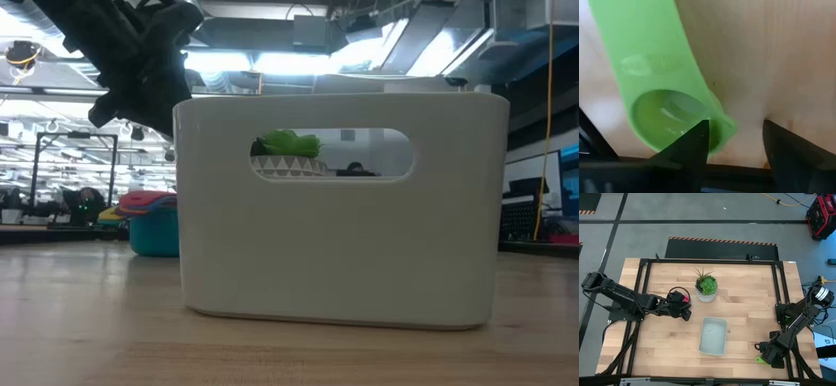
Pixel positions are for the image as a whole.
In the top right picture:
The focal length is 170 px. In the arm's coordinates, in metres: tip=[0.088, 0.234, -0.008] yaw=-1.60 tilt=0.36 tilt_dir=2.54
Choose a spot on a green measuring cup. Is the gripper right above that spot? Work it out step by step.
Green measuring cup: pixel (668, 112)
Where the gripper would land: (739, 124)
Offset right in the image ≈ -0.042 m
Offset up in the image ≈ 0.009 m
Image right, in the arm's axes = (cos(yaw), sin(yaw)) = (cos(-1.60), sin(-1.60)) = (-0.029, -1.000)
Image up, in the arm's axes = (-sin(yaw), cos(yaw)) = (1.000, -0.029)
Move = offset right * image right + offset up * image up = -0.042 * (-0.029, -1.000) + 0.009 * (1.000, -0.029) = (0.010, 0.042) m
Target = tip + move = (0.088, 0.234) + (0.010, 0.042) = (0.098, 0.276) m
Length of the move = sqrt(0.010^2 + 0.042^2) = 0.043 m
Lined up (within 0.02 m)? 0.043 >= 0.02, so no
